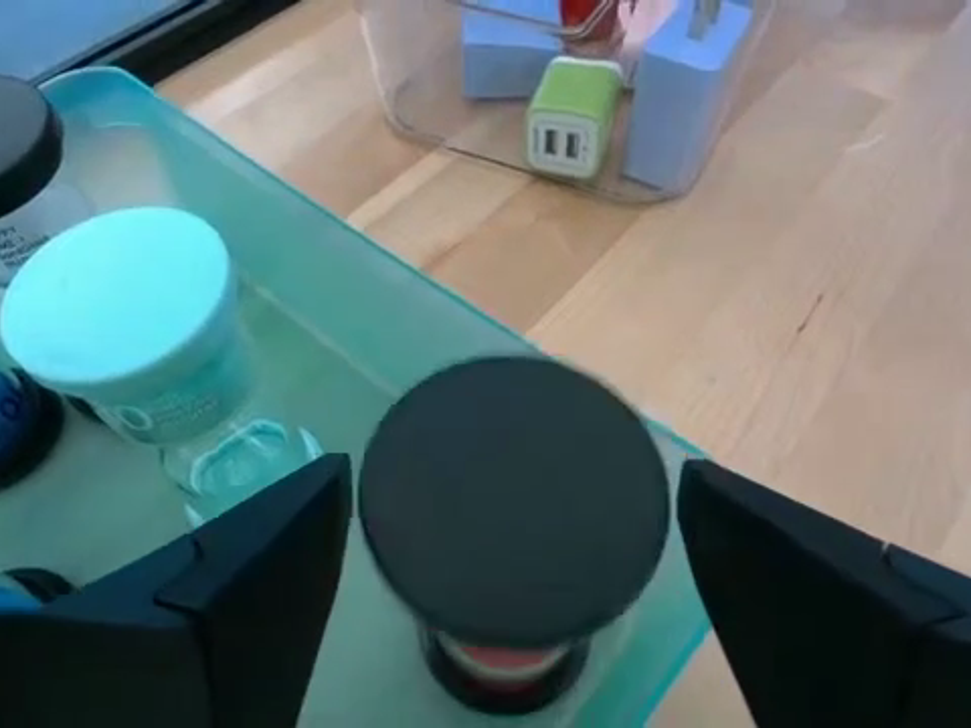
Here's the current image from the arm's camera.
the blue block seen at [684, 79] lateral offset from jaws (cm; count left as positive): -7.2
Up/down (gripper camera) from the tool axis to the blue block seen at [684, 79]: up
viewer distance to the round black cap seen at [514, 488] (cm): 9.2
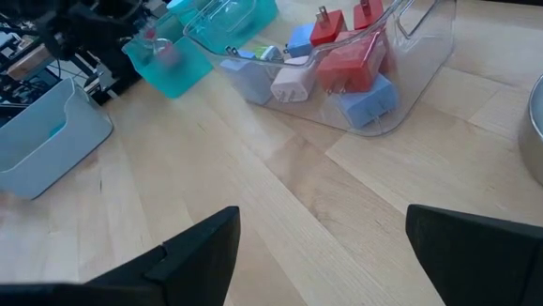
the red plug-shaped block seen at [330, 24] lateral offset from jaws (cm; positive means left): -2.1
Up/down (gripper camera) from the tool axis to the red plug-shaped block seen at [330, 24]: up
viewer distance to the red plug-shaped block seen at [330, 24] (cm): 30.5
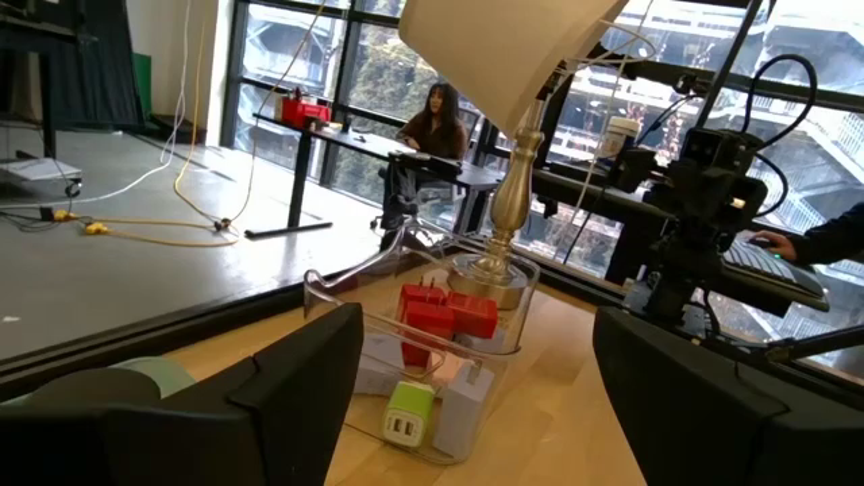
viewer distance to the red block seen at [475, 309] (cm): 46.1
